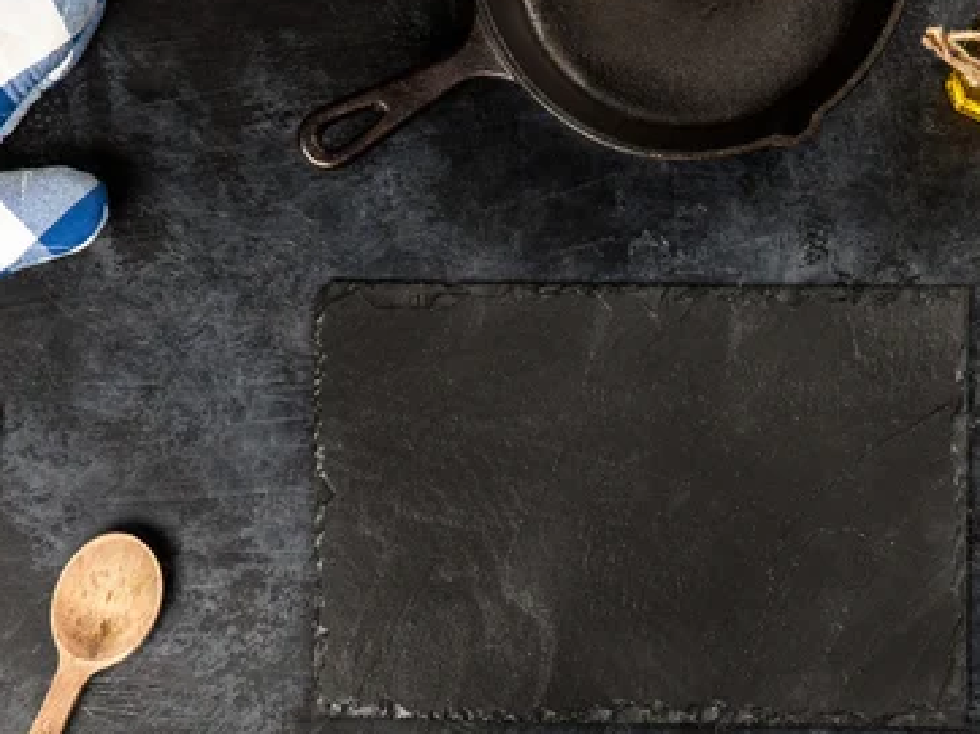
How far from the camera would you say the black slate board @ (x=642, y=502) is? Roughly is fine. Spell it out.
One hundred two centimetres
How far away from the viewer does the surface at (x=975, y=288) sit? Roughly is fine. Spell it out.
One hundred two centimetres
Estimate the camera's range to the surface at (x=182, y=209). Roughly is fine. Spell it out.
One hundred one centimetres
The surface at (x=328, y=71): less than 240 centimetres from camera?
Yes
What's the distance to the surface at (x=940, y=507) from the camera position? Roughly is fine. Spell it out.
One hundred two centimetres
